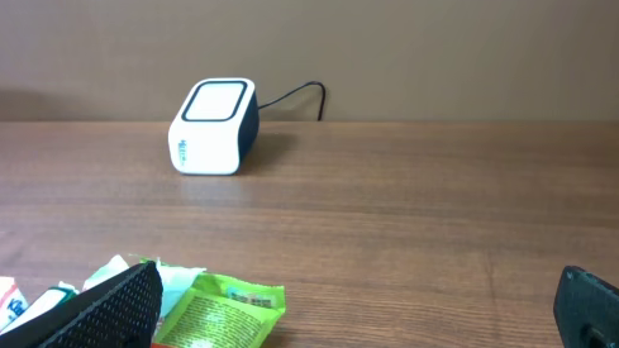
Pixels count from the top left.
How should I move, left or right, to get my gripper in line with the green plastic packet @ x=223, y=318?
left
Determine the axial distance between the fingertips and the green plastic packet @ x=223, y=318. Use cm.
11.9
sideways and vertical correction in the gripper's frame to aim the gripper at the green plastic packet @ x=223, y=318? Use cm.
8.8 left and 14.8 down
